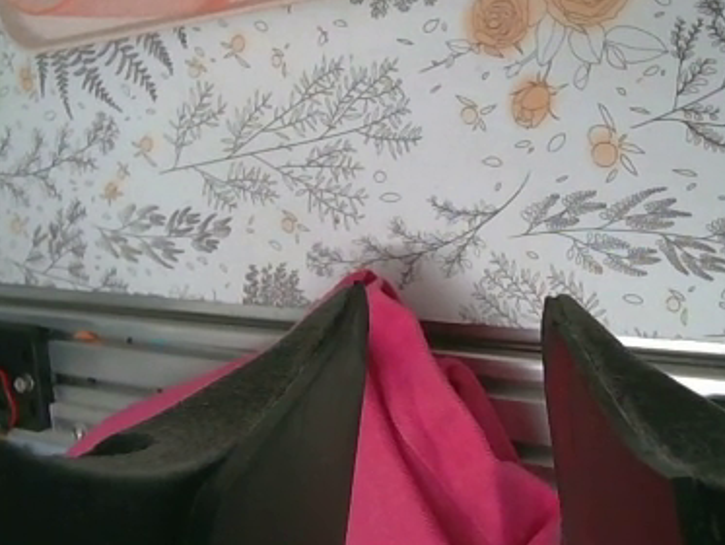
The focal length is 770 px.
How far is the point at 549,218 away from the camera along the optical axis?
322mm

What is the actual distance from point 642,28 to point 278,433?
258 mm

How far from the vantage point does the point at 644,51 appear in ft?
0.94

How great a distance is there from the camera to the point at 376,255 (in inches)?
14.79

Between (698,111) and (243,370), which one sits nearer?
(243,370)

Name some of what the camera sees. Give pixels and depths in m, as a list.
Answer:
- pink cloth (442,508): 0.323 m

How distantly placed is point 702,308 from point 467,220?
109 millimetres

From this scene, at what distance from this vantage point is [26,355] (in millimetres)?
530

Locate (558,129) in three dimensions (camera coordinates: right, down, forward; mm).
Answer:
(82, -60, 311)

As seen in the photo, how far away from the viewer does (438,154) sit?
345mm

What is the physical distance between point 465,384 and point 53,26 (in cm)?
32.2

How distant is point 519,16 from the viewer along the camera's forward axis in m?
0.31

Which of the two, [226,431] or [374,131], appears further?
[374,131]

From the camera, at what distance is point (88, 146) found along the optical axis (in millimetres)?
475

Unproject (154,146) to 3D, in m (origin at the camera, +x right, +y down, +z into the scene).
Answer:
(-0.116, -0.072, 0.445)

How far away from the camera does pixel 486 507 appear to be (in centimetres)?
32.1

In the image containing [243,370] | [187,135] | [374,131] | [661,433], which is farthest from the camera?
[187,135]

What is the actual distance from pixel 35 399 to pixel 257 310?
19.8cm
